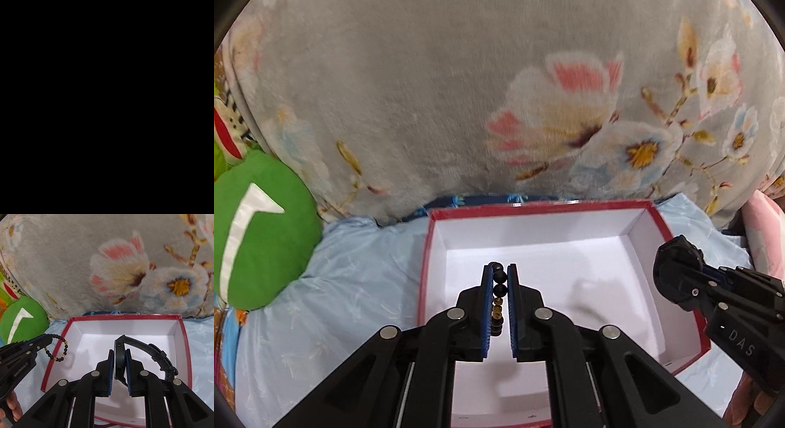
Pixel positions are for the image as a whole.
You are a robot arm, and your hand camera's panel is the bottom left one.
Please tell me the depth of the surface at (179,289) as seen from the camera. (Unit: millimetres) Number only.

236

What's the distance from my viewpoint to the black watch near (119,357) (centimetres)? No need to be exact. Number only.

10

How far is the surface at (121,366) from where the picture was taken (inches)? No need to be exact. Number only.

4

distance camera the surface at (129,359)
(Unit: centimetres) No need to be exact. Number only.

9

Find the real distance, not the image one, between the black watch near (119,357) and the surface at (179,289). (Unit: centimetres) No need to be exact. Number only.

26

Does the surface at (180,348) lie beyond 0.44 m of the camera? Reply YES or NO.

NO

